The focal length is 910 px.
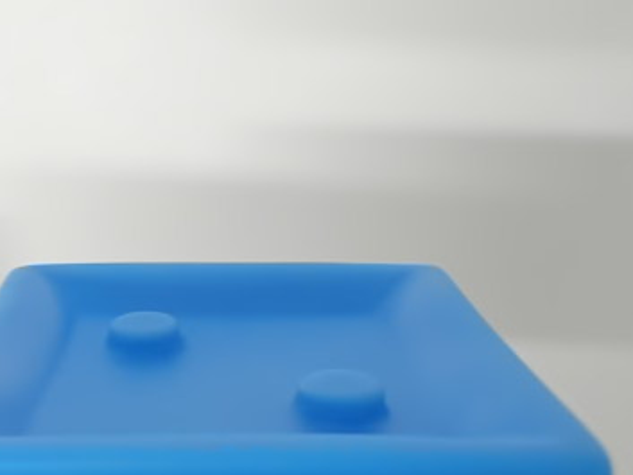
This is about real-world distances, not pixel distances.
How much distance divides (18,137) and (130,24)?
0.138ft

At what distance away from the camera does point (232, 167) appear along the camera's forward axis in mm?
245

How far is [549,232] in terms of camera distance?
0.254 metres

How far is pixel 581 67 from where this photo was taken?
9.63 inches

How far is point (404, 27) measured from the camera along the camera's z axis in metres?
0.239

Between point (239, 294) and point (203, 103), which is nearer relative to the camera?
point (239, 294)

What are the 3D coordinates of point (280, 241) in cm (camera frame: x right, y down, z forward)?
(-1.0, 0.1, 25.0)

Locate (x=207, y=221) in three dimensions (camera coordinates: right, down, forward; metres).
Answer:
(-0.030, -0.004, 0.247)

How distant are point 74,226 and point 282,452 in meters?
0.188

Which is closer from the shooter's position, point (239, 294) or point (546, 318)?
point (239, 294)

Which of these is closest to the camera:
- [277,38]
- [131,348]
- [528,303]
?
[131,348]

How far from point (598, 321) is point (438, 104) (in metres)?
0.077

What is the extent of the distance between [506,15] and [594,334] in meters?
0.091

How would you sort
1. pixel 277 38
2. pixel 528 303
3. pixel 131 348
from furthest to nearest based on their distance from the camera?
pixel 528 303 → pixel 277 38 → pixel 131 348

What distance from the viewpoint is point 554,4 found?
0.789ft

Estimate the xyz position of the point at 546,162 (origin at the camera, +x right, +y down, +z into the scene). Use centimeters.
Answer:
(6.1, -2.0, 25.0)

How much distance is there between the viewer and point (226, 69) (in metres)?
0.239

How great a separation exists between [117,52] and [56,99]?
20mm

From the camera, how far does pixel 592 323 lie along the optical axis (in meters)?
0.261

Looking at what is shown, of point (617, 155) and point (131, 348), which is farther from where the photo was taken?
point (617, 155)

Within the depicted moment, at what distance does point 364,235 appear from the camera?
0.823 feet

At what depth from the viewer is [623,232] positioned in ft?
0.838

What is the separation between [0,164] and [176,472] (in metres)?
0.191
